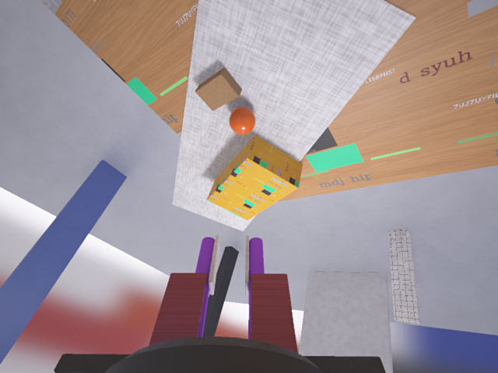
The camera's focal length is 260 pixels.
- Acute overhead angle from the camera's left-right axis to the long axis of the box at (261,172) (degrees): 60
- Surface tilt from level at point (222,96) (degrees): 0
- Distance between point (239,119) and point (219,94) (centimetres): 5
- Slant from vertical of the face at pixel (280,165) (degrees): 0
